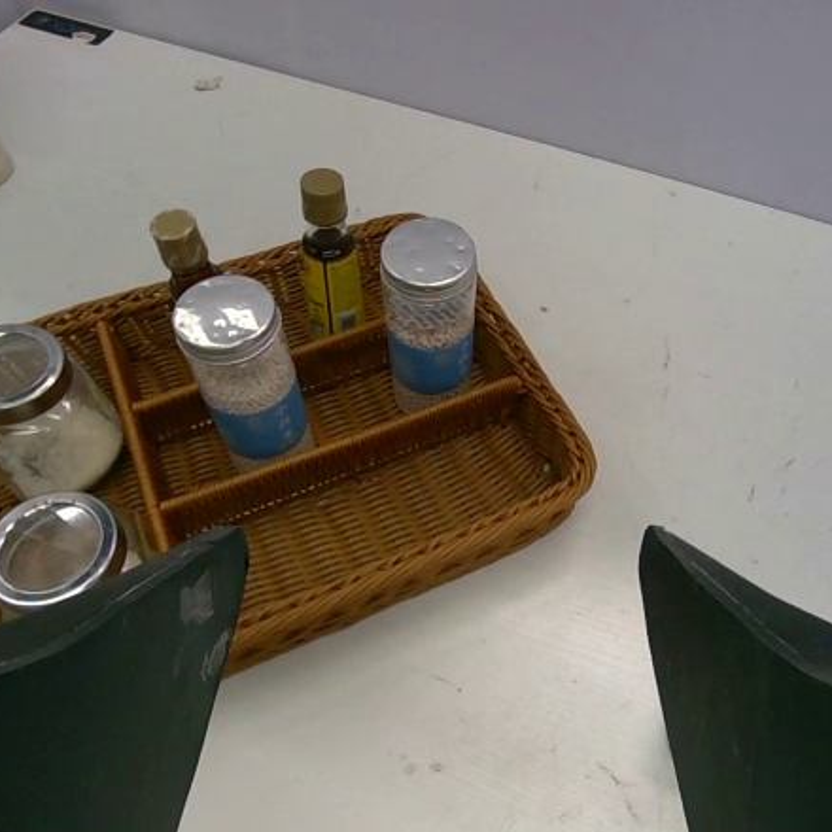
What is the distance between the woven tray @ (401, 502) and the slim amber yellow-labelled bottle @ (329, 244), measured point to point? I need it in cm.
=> approx 18.1 centimeters
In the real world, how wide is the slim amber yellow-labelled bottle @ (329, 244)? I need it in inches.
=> It measures about 1.4 inches.
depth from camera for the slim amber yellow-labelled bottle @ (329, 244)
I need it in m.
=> About 0.495 meters.
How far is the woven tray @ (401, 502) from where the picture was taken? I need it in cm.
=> Approximately 52.2 centimeters.
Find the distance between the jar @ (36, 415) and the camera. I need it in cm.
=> Looks like 44.3 centimeters.
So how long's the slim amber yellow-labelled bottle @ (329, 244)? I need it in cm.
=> I make the slim amber yellow-labelled bottle @ (329, 244) about 11.8 centimeters.
